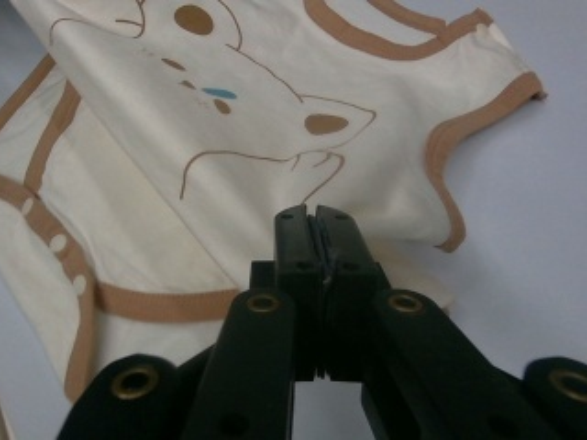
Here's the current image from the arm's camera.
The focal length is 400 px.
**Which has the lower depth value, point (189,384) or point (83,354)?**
That's point (189,384).

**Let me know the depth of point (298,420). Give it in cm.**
I'd say 14.9 cm.

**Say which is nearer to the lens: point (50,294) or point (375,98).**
Closer: point (50,294)

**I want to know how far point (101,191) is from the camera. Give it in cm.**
Around 20.0 cm.

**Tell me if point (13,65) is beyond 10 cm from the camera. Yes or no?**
yes

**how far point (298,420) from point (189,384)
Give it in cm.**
10.2 cm or so.

